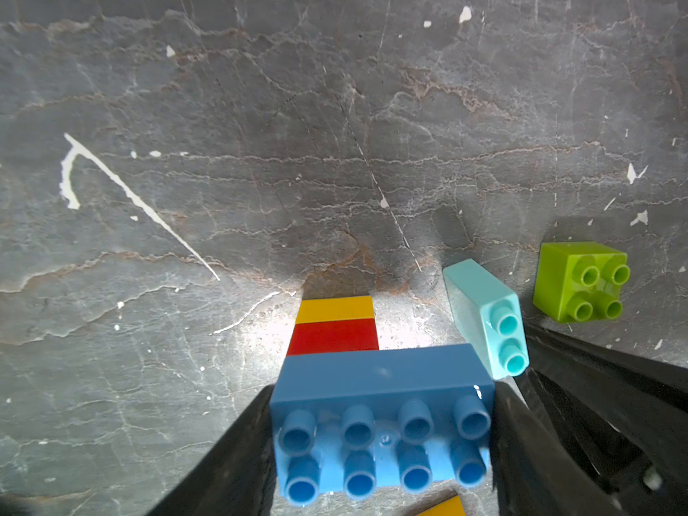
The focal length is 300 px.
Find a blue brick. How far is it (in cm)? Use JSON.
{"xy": [381, 419], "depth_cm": 7.9}
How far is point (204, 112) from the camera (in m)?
0.11
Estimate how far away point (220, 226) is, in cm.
12.2
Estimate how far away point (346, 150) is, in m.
0.12
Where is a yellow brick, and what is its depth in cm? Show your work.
Pixel: (351, 307)
Opposite edges: (298, 312), (372, 306)
Apparent size = sqrt((372 - 298)^2 + (312 - 306)^2) = 74 px
Physical size: about 3.1 cm
Depth = focal length * physical size / apparent size = 300 * 3.1 / 74 = 12.6 cm
